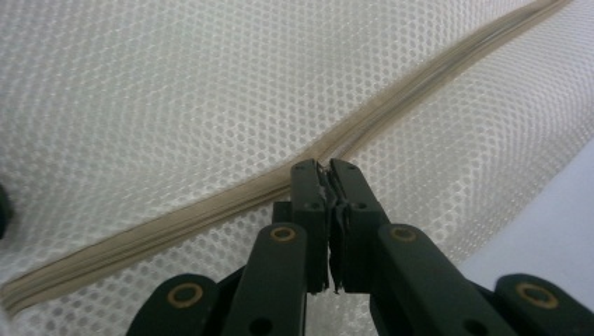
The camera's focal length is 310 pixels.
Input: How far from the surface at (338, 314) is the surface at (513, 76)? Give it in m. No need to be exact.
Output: 0.15 metres
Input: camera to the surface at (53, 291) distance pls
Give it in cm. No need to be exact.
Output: 9 centimetres
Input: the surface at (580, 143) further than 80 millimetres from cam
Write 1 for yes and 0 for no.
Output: 1
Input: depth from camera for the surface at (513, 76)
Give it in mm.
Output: 158 millimetres
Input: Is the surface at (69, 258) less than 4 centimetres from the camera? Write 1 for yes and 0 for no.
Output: 0
